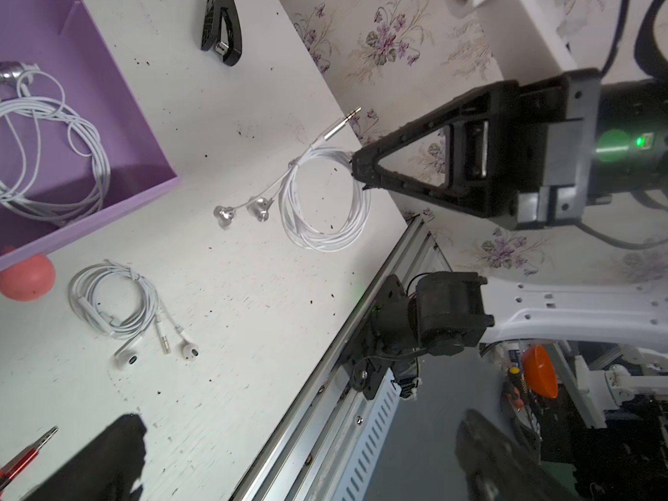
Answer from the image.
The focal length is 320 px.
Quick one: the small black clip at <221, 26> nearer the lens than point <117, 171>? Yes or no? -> No
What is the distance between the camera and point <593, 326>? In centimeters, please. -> Roughly 37.0 centimeters from the viewpoint.
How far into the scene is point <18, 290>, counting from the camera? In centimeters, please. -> I'd say 14.1 centimeters.
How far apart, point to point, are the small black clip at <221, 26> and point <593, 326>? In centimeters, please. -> Somewhere around 55.6 centimeters.
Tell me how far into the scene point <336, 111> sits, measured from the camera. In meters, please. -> That's 0.613 meters.
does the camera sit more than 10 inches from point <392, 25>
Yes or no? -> Yes
